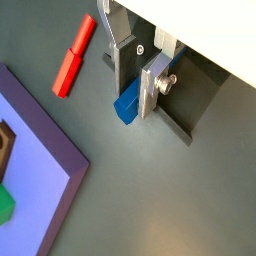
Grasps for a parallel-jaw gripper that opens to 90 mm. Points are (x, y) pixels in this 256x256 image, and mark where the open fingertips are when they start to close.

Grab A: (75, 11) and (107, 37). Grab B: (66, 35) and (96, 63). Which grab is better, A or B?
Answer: B

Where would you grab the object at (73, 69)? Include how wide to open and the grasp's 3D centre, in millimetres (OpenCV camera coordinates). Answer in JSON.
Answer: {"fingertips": [[64, 51], [86, 79]], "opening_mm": 52, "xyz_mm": [-77, -75, 242]}

